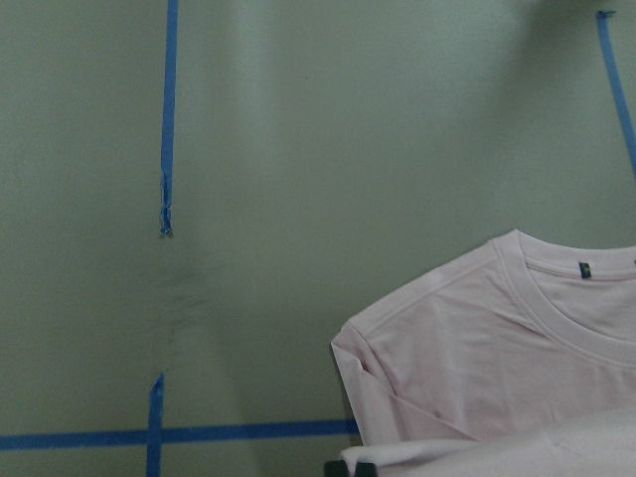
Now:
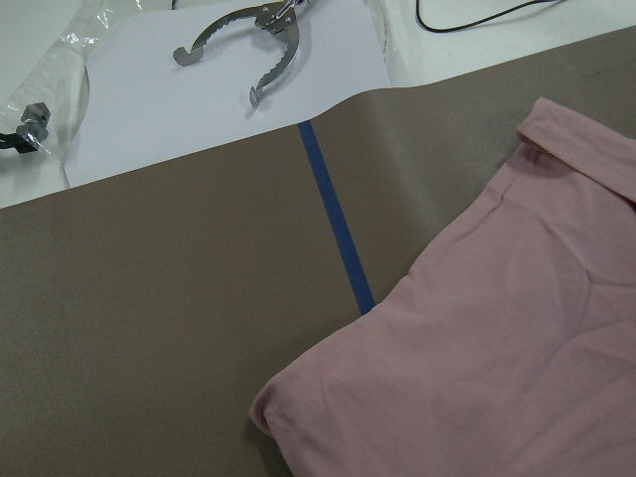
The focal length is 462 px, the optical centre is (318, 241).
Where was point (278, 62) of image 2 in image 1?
out of view
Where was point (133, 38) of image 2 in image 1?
out of view
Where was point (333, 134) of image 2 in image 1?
out of view
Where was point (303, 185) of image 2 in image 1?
[158, 27]
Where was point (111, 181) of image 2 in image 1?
out of view
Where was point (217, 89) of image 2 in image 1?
out of view
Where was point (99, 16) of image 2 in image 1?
out of view
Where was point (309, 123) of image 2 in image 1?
out of view
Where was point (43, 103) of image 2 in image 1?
out of view
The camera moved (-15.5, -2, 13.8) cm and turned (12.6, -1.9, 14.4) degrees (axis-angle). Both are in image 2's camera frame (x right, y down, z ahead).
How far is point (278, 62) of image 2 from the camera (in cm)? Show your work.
Same point in image 1: out of view, so can't triangulate
Estimated depth ~ 51.4 cm
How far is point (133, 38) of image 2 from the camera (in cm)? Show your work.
Same point in image 1: out of view, so can't triangulate
Estimated depth ~ 56.2 cm
